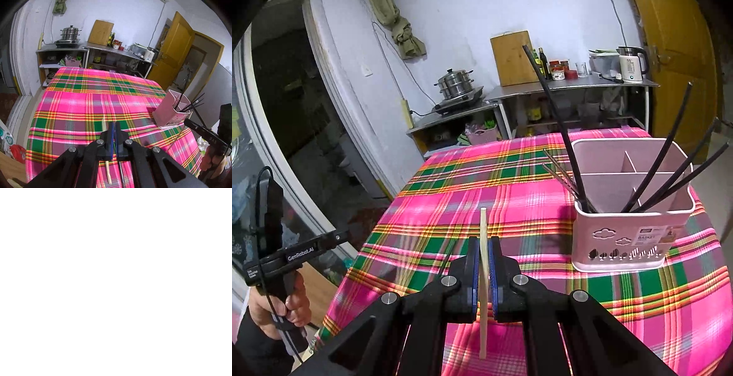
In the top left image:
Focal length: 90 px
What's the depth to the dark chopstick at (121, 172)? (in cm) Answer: It's 18.3 cm away.
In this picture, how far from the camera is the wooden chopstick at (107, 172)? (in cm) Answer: That's 17.3 cm.
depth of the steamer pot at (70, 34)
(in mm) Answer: 817 mm or so.
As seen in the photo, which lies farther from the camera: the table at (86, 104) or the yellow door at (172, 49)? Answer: The yellow door lies farther out.
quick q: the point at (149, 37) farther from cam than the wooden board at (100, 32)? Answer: yep
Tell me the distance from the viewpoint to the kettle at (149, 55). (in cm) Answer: Close to 117.8 cm.
